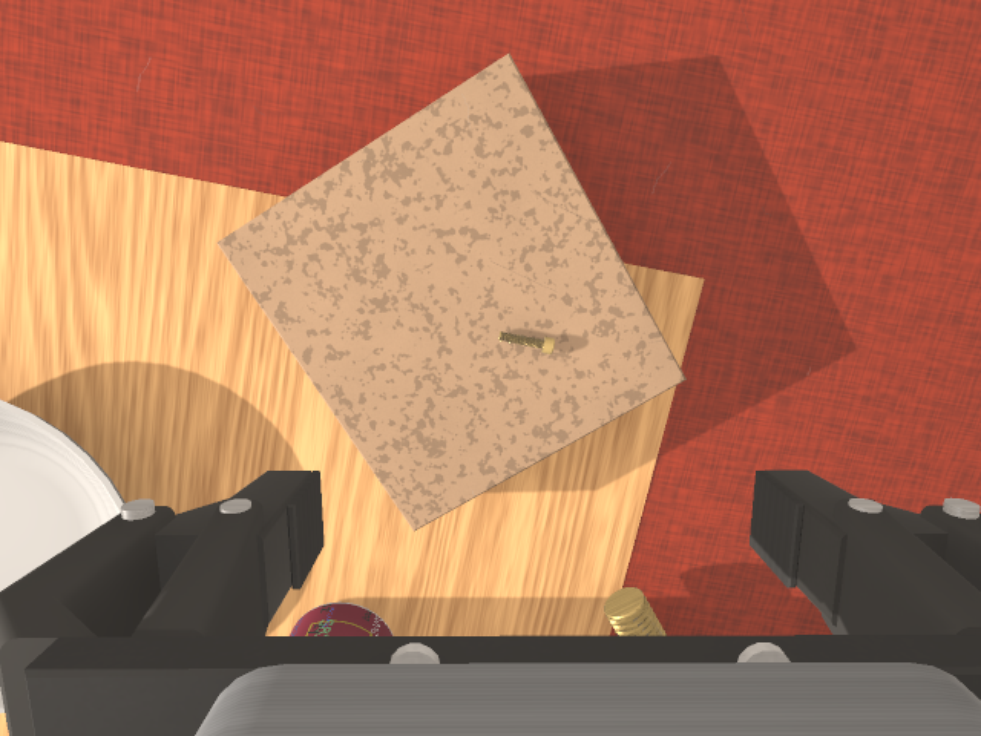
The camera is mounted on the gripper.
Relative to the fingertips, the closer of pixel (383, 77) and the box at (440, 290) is the box.
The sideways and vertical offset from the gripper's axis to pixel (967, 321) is 20.2 cm right and 1.8 cm up.
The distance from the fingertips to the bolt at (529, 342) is 11.5 cm.
